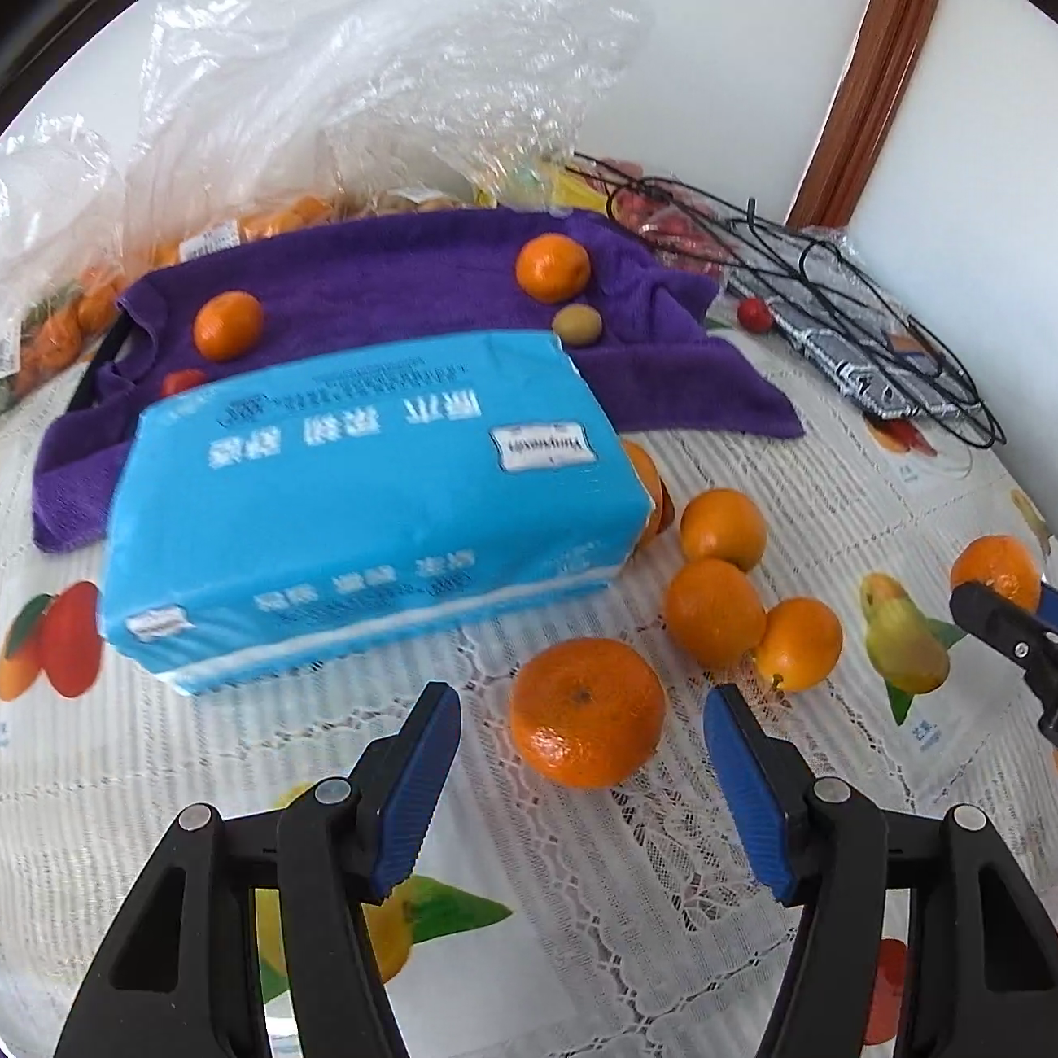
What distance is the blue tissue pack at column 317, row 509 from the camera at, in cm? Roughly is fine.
Depth: 11 centimetres.
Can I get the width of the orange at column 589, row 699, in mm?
About 41 millimetres.
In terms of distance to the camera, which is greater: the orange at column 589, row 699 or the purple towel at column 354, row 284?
The purple towel is further.
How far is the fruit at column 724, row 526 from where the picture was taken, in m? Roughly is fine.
0.17 metres from the camera.
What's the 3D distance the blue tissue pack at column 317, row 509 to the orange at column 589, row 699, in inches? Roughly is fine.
The distance is about 3 inches.
